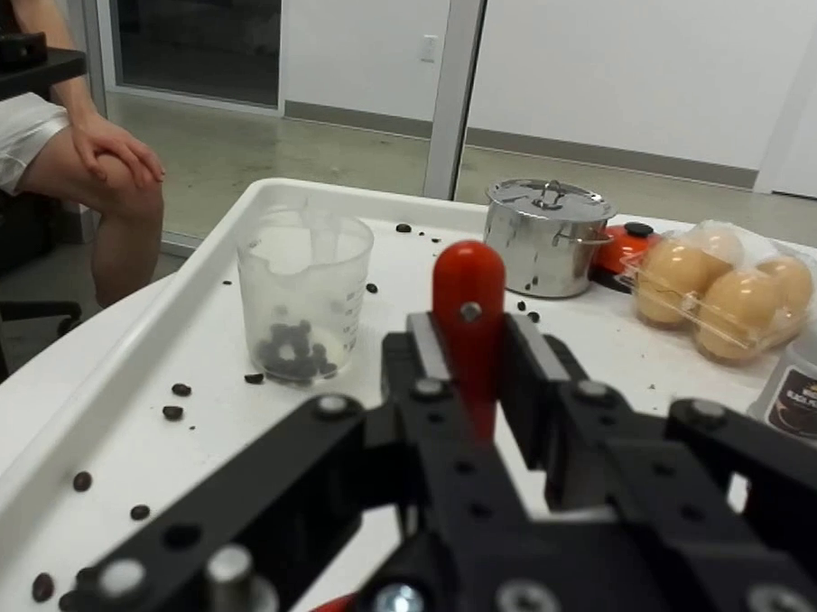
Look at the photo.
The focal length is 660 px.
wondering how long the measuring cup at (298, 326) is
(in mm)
112 mm
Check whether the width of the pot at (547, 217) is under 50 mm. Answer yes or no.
no
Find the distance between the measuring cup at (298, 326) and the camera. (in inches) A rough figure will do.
15 in
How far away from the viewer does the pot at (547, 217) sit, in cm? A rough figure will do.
48 cm
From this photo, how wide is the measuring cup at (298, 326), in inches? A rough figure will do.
3 in
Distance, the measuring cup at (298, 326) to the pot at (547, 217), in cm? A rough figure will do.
22 cm
